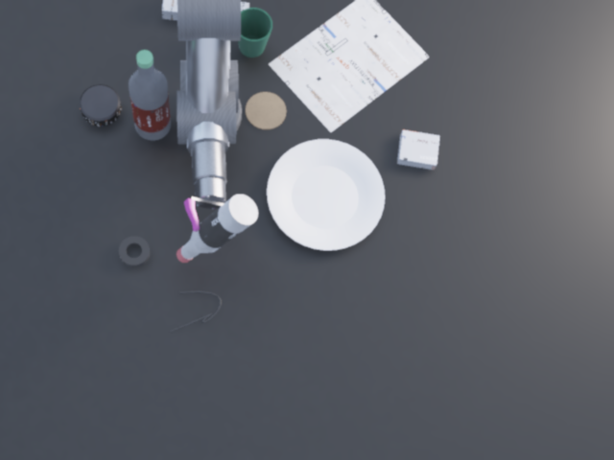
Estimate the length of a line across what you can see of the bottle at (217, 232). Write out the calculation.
True size ≈ 5.6 cm
Endpoints: (206, 218), (225, 242)
Apparent size = sqrt((225 - 206)^2 + (242 - 218)^2) = 31 px
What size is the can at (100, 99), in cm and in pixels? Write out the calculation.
True size ≈ 9.0 cm
Endpoints: (100, 84), (100, 126)
Apparent size = 126 - 84 = 42 px
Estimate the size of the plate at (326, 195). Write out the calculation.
True size ≈ 24.5 cm
Endpoints: (268, 195), (384, 195)
Apparent size = 384 - 268 = 116 px
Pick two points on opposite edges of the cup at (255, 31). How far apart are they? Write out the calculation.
True size ≈ 10.8 cm
Endpoints: (253, 57), (257, 7)
Apparent size = sqrt((257 - 253)^2 + (57 - 7)^2) = 50 px
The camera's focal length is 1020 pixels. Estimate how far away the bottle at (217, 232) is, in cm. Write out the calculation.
Depth = focal length * true size / apparent size = 1020 * 5.6 / 31 = 184.3 cm
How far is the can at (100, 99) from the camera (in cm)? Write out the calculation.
Depth = focal length * true size / apparent size = 1020 * 9.0 / 42 = 218.6 cm
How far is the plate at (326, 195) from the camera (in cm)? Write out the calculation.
Depth = focal length * true size / apparent size = 1020 * 24.5 / 116 = 215.4 cm
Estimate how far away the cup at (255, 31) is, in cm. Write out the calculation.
Depth = focal length * true size / apparent size = 1020 * 10.8 / 50 = 220.3 cm
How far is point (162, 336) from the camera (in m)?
2.032
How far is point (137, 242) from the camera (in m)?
2.068
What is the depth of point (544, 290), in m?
2.137
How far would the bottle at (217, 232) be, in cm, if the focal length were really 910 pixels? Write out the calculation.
Depth = focal length * true size / apparent size = 910 * 5.6 / 31 = 164.4 cm
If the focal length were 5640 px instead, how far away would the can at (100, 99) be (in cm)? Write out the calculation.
Depth = focal length * true size / apparent size = 5640 * 9.0 / 42 = 1208.6 cm
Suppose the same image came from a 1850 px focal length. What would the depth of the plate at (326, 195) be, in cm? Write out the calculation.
Depth = focal length * true size / apparent size = 1850 * 24.5 / 116 = 390.7 cm
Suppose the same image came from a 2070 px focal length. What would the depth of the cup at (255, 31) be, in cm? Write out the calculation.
Depth = focal length * true size / apparent size = 2070 * 10.8 / 50 = 447.1 cm
